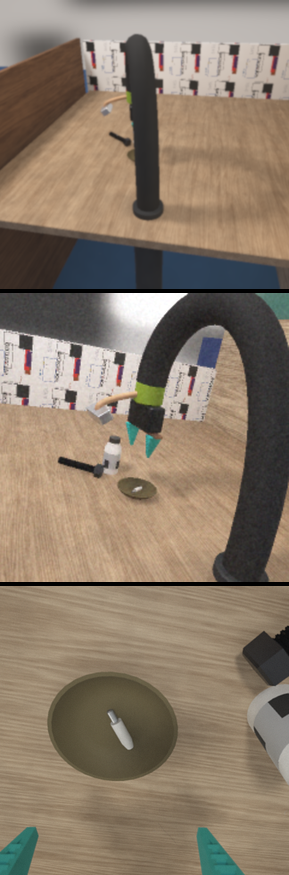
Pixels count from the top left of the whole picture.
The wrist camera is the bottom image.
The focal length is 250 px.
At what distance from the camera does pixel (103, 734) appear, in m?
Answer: 0.21 meters
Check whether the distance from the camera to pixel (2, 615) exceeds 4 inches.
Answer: Yep
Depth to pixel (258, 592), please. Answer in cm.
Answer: 16 centimeters
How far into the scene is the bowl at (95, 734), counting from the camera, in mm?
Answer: 211 millimeters
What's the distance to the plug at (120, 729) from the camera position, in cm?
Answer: 20 centimeters
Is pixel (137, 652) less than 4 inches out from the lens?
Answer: Nope
